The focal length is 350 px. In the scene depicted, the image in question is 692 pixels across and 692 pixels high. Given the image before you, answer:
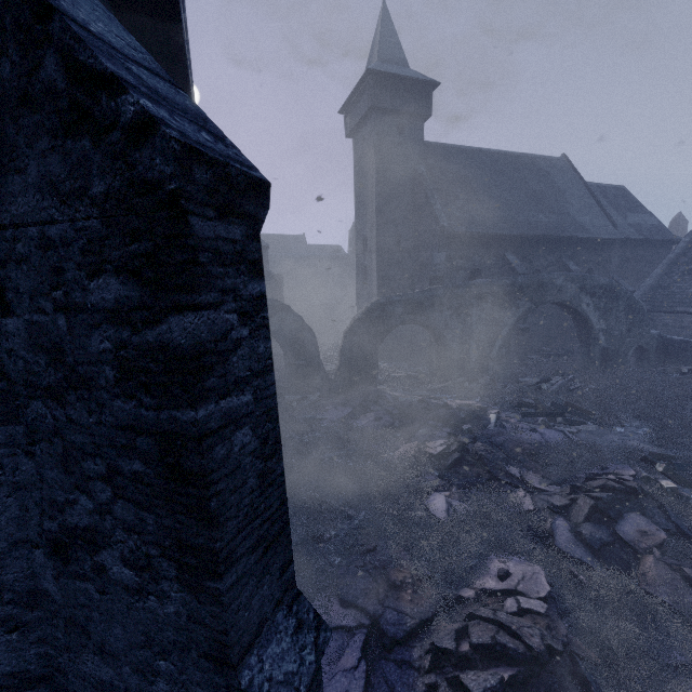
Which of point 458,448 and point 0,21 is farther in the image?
point 458,448

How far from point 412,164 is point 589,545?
19400 millimetres

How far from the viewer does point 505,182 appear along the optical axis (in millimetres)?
21469

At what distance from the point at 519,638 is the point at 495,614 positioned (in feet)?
1.16

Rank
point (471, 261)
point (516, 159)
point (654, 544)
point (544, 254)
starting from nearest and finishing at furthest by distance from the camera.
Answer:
point (654, 544) → point (471, 261) → point (544, 254) → point (516, 159)

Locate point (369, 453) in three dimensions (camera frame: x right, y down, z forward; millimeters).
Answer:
(600, 2777, 8930)

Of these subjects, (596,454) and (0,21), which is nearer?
(0,21)

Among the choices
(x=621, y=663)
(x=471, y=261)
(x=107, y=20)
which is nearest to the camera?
(x=107, y=20)

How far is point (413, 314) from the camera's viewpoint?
1373 centimetres

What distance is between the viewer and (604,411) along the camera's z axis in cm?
1080

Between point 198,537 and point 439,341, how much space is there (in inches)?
532

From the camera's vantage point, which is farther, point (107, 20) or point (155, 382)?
point (107, 20)

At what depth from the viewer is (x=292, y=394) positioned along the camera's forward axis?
1368cm

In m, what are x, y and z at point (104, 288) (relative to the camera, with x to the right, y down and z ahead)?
(-1.14, -0.27, 1.63)

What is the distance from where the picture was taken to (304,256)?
145 feet

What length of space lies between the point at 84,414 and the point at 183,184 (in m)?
1.35

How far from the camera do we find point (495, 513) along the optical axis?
6.22 meters

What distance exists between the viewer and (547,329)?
69.4ft

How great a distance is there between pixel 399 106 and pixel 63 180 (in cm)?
2133

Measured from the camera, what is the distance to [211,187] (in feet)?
5.09

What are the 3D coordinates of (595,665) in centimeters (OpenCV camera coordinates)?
(267, 343, 371)

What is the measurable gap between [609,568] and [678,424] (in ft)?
26.5

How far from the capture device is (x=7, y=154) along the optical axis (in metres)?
1.68
